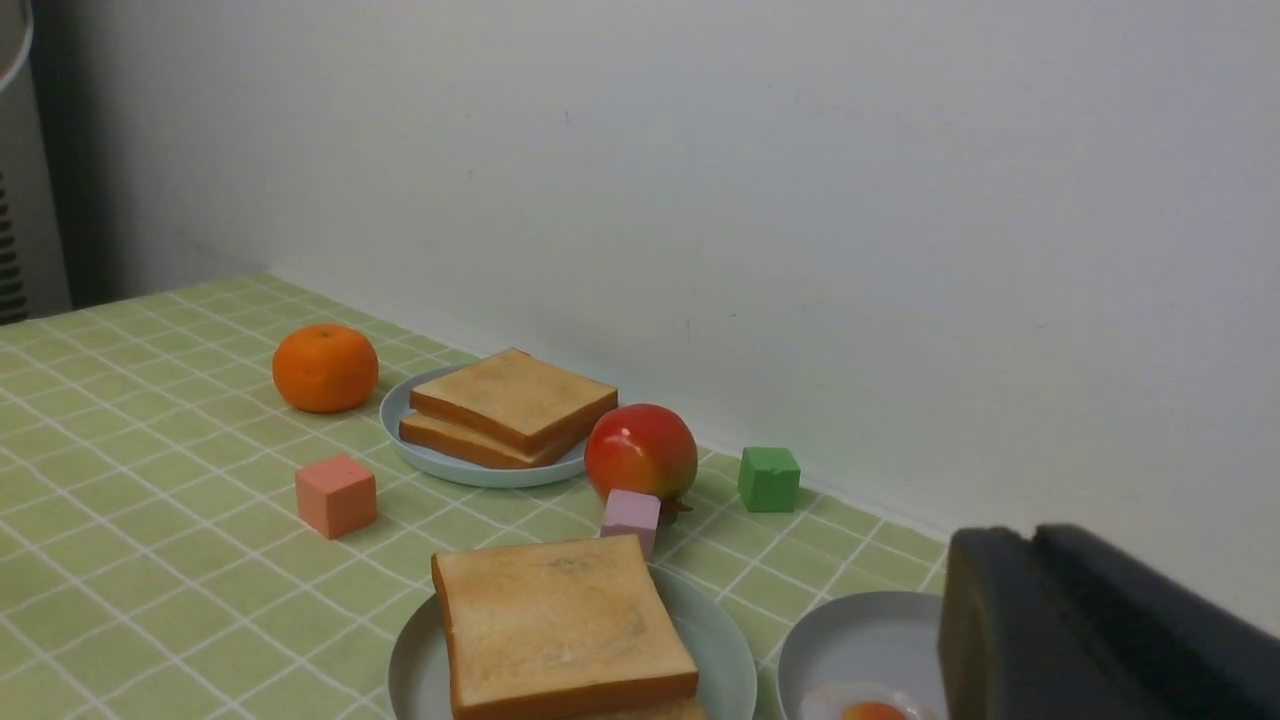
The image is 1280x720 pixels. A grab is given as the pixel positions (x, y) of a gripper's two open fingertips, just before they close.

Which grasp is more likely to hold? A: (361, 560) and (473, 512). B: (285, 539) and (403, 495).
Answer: B

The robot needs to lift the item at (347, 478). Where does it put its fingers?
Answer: [[286, 493], [390, 522]]

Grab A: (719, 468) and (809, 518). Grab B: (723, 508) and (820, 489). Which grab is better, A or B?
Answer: A

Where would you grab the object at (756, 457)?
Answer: [[722, 465], [812, 519]]

